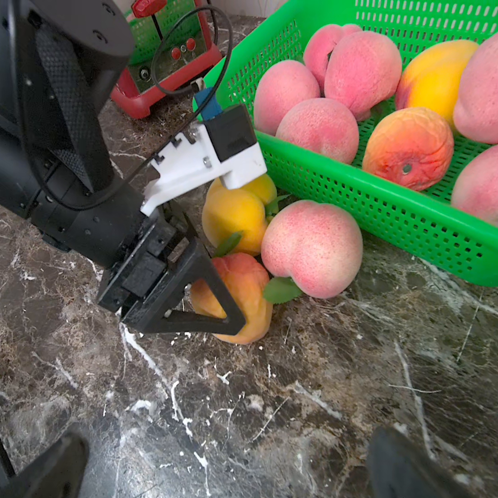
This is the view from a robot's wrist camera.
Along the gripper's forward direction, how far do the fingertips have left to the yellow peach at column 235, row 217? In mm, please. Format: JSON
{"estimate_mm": 206}

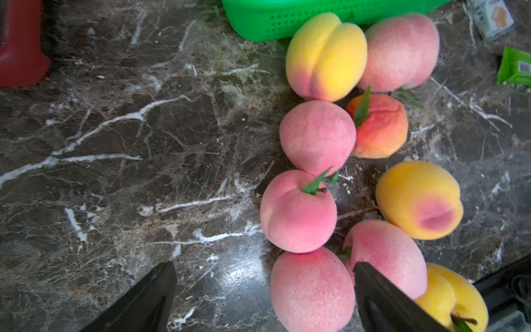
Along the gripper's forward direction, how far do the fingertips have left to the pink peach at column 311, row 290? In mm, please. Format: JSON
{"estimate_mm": 38}

